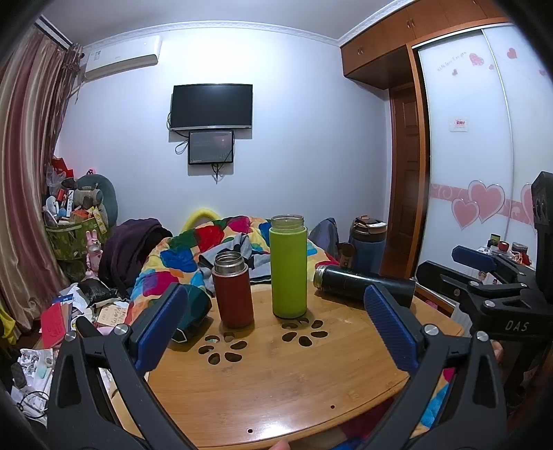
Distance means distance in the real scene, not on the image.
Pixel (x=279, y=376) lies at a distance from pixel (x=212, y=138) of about 1.84 m.
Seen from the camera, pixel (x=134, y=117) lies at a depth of 1.47 m.
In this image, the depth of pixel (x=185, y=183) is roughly 1.78 m.
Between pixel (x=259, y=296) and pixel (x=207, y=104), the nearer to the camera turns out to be pixel (x=259, y=296).
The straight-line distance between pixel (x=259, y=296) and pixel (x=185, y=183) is 1.64 m.
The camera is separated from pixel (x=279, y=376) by 0.23 m.
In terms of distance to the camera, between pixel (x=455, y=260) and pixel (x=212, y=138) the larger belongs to pixel (x=212, y=138).
